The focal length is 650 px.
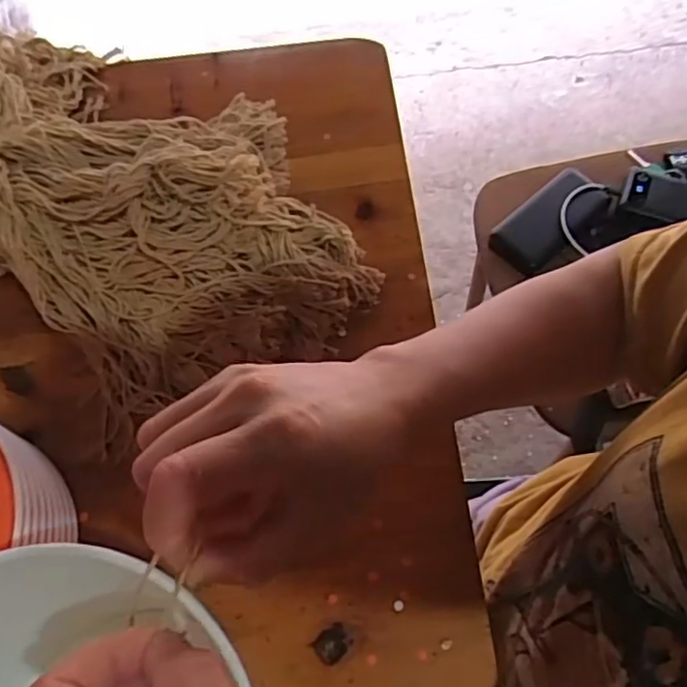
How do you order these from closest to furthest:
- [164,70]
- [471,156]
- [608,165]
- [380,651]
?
[380,651] < [164,70] < [608,165] < [471,156]

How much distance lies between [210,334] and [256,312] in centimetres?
3.2

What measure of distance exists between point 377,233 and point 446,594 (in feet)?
0.81

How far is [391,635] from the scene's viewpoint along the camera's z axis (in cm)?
35.1

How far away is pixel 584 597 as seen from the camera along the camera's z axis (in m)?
0.29

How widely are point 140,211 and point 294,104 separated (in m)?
0.19

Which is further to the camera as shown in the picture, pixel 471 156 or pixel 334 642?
pixel 471 156

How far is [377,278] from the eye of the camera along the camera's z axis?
0.44 meters

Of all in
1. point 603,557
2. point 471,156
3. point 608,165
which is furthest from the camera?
point 471,156

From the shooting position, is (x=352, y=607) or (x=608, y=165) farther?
(x=608, y=165)

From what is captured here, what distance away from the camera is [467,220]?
1285 mm

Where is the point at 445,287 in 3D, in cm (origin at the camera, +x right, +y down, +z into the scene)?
(19.5, -10.6, 123.3)

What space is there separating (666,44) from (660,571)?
160.1 cm

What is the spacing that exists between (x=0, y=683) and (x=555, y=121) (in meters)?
1.42

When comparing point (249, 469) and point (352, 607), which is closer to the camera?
point (249, 469)

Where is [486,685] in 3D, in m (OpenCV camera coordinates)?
(0.075, 0.179, 0.338)

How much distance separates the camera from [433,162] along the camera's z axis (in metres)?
1.36

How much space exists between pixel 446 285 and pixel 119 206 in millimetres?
908

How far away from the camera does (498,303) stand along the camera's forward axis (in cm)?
36.7

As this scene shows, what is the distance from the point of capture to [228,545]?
235 mm

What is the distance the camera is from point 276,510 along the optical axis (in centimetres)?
24.3

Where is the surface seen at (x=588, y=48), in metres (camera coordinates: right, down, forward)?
(0.571, -0.686, 1.504)

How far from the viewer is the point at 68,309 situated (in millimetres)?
414
